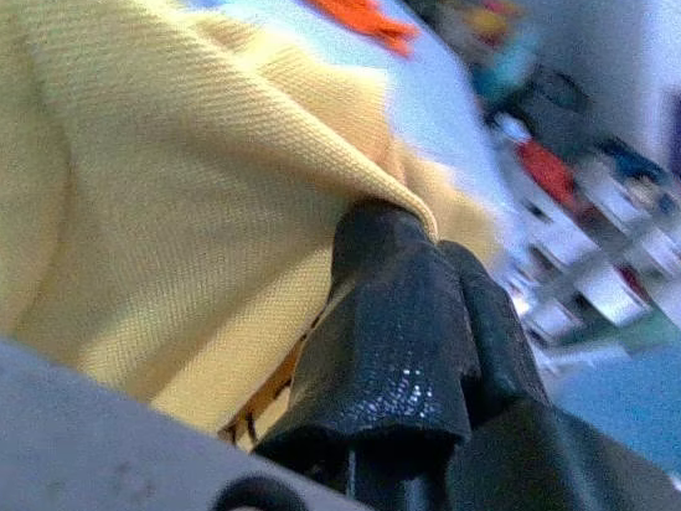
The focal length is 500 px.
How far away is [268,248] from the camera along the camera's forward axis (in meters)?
0.099

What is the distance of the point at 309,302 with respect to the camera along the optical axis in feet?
0.318

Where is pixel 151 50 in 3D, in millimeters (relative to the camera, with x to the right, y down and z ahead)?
(-27, -29, 69)

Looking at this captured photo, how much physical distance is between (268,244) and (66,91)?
1.69 inches

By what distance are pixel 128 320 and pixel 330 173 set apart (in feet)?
0.175

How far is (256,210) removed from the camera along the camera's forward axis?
0.093 m

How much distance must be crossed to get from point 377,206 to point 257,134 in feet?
0.073

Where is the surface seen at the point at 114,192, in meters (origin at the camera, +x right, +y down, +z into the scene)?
(-0.040, -0.011, 0.087)

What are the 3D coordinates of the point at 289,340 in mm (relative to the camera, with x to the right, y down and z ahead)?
(-10, 17, 99)

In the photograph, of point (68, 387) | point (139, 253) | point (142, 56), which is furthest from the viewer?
point (139, 253)

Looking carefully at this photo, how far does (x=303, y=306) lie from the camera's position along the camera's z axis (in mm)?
98

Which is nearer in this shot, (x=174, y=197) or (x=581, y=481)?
(x=581, y=481)

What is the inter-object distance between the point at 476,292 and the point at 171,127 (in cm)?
5.3

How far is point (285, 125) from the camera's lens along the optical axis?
77 millimetres

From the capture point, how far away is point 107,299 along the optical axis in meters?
0.102

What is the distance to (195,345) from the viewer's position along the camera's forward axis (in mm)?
105

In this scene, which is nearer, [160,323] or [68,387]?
[68,387]

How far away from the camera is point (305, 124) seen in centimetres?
7.9

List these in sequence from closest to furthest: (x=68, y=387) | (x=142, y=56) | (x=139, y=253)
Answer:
(x=68, y=387) → (x=142, y=56) → (x=139, y=253)

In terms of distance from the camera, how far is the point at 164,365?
10.4 centimetres

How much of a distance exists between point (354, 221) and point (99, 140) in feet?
0.140

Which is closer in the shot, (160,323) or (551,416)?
(551,416)

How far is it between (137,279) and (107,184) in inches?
0.86
